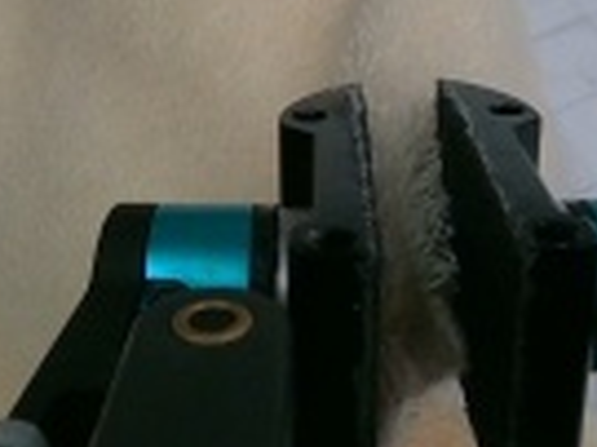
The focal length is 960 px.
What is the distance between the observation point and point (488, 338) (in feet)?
0.287

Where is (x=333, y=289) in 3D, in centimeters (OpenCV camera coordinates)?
(0.3, 0.5, 7.8)

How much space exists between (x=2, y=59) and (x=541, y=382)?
139 mm

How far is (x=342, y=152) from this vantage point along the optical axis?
9.2 cm

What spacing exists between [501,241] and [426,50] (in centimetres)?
6.0

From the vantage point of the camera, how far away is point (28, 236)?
17.8cm

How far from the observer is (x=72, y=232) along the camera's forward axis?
17.2 cm

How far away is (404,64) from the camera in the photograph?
0.135 m

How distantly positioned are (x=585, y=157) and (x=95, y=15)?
106 millimetres

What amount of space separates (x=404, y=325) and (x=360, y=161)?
0.019 metres

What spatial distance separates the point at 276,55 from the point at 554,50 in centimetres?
8.6

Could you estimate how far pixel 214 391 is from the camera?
0.063 m

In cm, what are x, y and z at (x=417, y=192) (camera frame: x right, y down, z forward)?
(1.4, -0.4, 11.2)

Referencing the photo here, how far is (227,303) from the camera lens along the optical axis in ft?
0.236

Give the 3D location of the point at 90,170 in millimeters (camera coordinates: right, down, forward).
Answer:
(-37, -10, 172)

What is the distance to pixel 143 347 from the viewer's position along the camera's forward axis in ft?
0.218

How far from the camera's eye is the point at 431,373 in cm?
9.9
